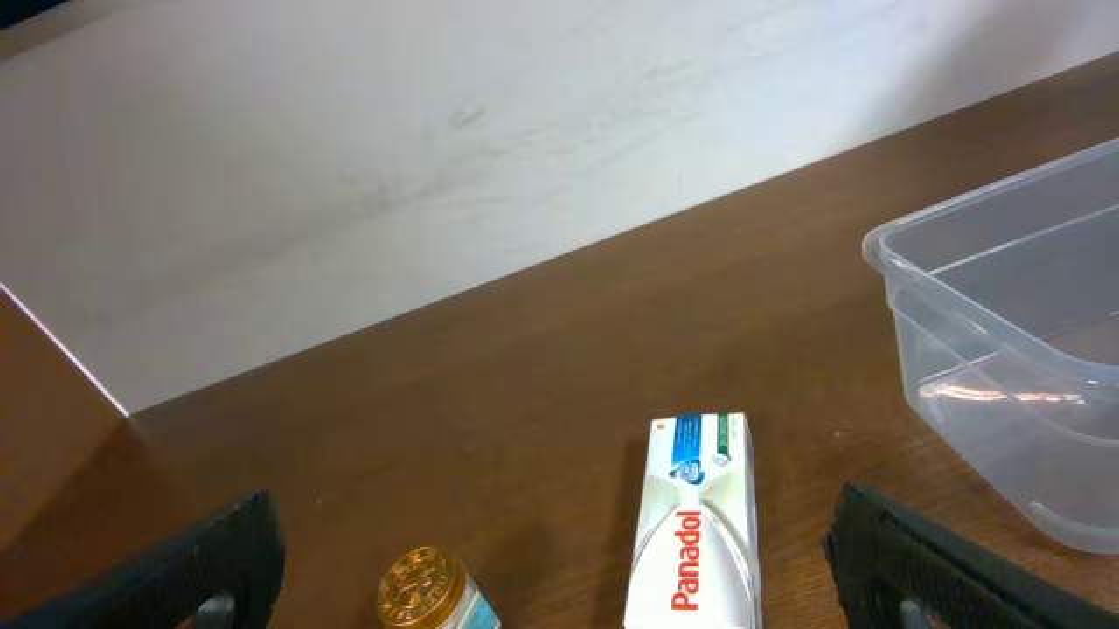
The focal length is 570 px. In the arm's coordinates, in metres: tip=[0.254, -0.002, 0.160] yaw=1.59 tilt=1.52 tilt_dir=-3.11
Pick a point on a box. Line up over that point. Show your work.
Box: at (693, 575)
Spot straight below the gripper: below the image
Error right in the image ≈ 0.010 m
Error up in the image ≈ 0.085 m
Image right, in the arm's axes = (cos(yaw), sin(yaw)) = (cos(1.59), sin(1.59)) = (-0.019, 1.000)
Image up, in the arm's axes = (-sin(yaw), cos(yaw)) = (-1.000, -0.019)
Move = error right × image right + error up × image up = 0.010 × (-0.019, 1.000) + 0.085 × (-1.000, -0.019) = (-0.085, 0.008) m
New position = tip + move = (0.254, -0.002) + (-0.085, 0.008) = (0.169, 0.006) m
Length of the move = √((-0.085)² + 0.008²) = 0.085 m
Lined up before moving (within 0.02 m)? 0.085 ≥ 0.02, so no
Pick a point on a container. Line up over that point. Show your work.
Container: at (997, 262)
Spot straight below the gripper: below the image
Error right in the image ≈ 0.195 m
Error up in the image ≈ 0.191 m
Image right, in the arm's axes = (cos(yaw), sin(yaw)) = (cos(1.59), sin(1.59)) = (-0.019, 1.000)
Image up, in the arm's axes = (-sin(yaw), cos(yaw)) = (-1.000, -0.019)
Move = error right × image right + error up × image up = 0.195 × (-0.019, 1.000) + 0.191 × (-1.000, -0.019) = (-0.195, 0.191) m
New position = tip + move = (0.254, -0.002) + (-0.195, 0.191) = (0.059, 0.189) m
Length of the move = √((-0.195)² + 0.191²) = 0.273 m
Lined up before moving (within 0.02 m)? 0.273 ≥ 0.02, so no
